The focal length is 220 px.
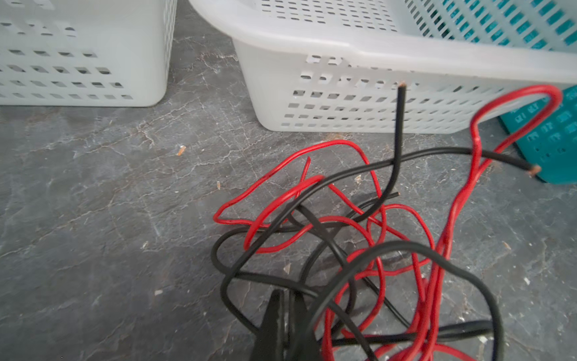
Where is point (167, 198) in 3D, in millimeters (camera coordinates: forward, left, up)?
(149, 82, -11)

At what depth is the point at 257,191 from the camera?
0.163 m

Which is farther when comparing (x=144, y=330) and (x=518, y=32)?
(x=518, y=32)

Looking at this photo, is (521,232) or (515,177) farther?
(515,177)

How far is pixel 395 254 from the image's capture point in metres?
0.164

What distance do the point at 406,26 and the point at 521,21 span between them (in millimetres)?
125

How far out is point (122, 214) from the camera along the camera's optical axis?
0.140 m

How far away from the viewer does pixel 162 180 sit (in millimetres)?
153

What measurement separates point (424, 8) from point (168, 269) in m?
0.364

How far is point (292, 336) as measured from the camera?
0.070 m

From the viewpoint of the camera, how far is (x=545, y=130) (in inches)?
8.39

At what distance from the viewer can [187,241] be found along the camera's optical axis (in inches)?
5.54

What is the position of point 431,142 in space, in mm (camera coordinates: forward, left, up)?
(219, -139, 35)

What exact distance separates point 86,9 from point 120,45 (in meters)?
0.022

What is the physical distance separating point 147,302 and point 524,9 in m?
0.341

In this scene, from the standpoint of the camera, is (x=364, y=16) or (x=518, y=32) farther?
(x=364, y=16)

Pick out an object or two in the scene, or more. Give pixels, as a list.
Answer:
- black cable [232, 272]

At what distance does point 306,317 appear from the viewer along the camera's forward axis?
75mm
